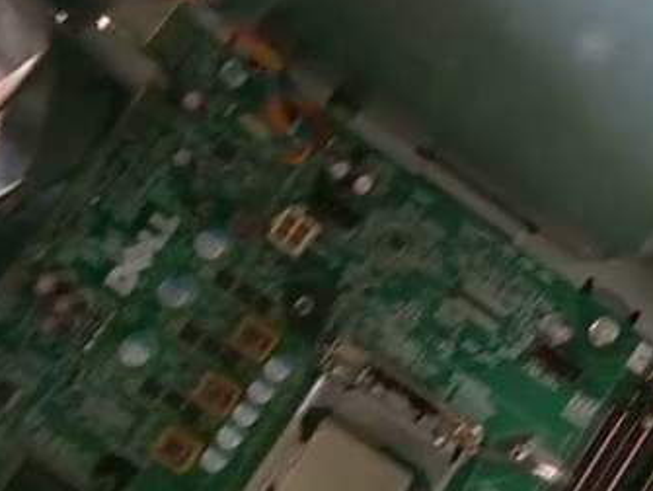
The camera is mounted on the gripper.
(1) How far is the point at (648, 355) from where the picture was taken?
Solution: approximately 21.6 centimeters
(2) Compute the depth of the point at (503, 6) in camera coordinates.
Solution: approximately 11.5 centimeters
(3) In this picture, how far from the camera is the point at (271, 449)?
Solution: approximately 21.4 centimeters
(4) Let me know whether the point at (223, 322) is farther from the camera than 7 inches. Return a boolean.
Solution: true
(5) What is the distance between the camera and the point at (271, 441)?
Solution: approximately 21.6 centimeters
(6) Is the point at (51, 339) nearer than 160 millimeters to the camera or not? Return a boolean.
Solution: false
